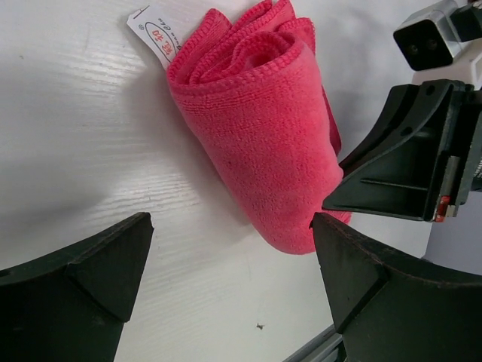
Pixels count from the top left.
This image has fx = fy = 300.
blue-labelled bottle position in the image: blue-labelled bottle not visible
